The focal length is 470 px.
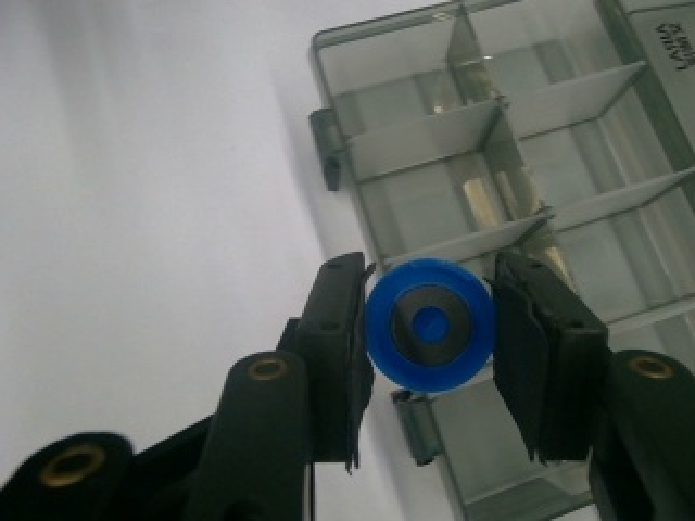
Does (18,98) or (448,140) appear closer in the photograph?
(448,140)

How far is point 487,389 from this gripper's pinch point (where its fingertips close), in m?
0.105

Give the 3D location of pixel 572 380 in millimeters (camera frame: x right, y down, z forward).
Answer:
(34, 18, 68)

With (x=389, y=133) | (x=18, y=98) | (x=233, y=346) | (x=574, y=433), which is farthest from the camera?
(x=18, y=98)

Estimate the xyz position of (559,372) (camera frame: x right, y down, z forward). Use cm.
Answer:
(3.1, 1.7, 6.8)

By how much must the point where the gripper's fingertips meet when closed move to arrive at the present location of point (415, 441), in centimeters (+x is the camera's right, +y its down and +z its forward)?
(0.6, 5.7, 5.2)

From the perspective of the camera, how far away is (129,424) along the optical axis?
0.199 m

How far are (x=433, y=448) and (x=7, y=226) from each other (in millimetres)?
206

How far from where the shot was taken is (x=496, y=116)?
0.614 ft

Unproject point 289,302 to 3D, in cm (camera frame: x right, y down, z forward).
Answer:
(-2.4, 1.8, 20.8)

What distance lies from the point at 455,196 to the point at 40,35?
0.218 metres

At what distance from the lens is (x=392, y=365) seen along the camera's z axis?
0.288ft

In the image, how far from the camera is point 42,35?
24.4 cm

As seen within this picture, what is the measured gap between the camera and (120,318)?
20.9 centimetres

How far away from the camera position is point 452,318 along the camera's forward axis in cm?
8.7

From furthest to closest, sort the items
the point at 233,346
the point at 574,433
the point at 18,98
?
the point at 18,98, the point at 233,346, the point at 574,433

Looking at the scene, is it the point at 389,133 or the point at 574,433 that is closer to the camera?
the point at 574,433

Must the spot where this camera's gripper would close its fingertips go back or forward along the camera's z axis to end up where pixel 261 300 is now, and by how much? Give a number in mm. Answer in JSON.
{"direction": "forward", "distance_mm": 97}

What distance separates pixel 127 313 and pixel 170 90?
0.108 metres

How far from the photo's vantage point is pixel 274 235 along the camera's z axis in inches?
8.46

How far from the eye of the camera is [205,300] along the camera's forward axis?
21.0 cm

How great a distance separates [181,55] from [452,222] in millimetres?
156

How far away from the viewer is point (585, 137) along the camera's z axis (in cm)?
21.8

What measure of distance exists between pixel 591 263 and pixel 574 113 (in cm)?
7.0

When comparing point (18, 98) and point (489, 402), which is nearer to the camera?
point (489, 402)

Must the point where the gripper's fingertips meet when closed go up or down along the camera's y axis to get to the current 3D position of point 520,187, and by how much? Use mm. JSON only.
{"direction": "up", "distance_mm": 36}

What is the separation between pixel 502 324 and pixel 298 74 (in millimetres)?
189
